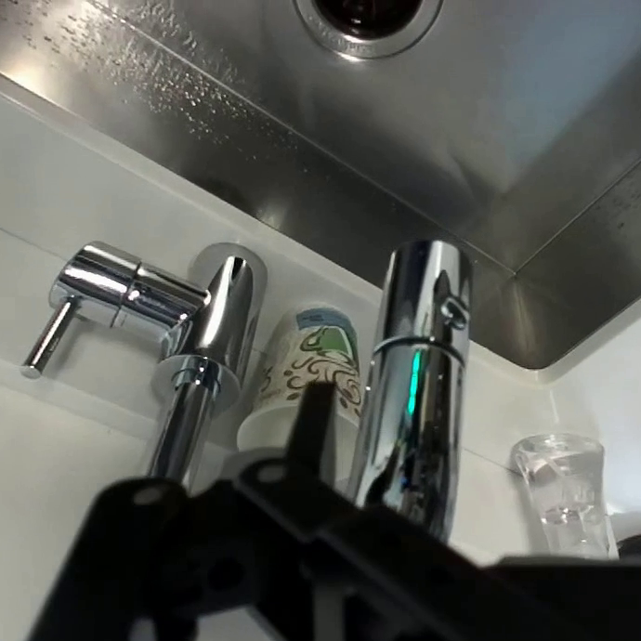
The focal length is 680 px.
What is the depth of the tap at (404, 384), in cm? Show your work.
Actual size ≈ 2.7 cm
Opposite edges: (368, 378), (461, 394)
Size in pixels = sqrt((461 - 368)^2 + (394 - 378)^2) = 94 px
Depth = focal length * actual size / size in pixels = 680 * 2.7 / 94 = 19.5 cm
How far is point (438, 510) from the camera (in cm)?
17.0
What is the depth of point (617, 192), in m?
0.664
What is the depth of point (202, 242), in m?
0.481
